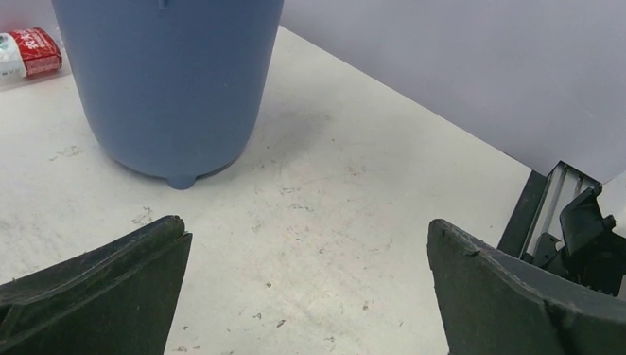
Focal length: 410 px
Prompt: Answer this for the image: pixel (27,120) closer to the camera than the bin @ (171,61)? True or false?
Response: false

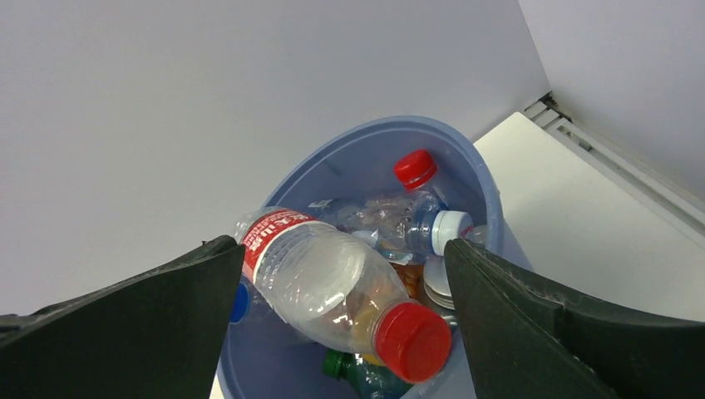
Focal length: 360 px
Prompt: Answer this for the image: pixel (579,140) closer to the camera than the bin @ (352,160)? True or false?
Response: false

